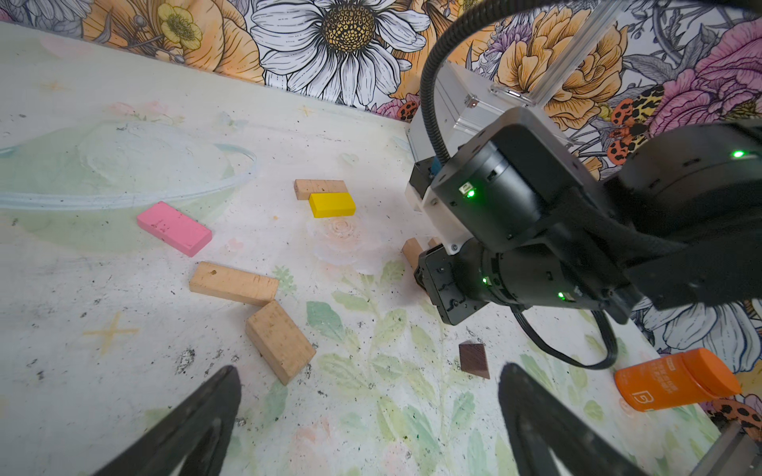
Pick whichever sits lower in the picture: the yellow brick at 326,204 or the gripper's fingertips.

the gripper's fingertips

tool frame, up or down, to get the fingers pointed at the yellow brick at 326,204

down

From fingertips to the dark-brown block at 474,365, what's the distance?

26.7 centimeters

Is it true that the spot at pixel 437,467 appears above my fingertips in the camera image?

no

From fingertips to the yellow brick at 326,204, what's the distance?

29.5 centimeters

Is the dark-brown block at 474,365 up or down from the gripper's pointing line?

down

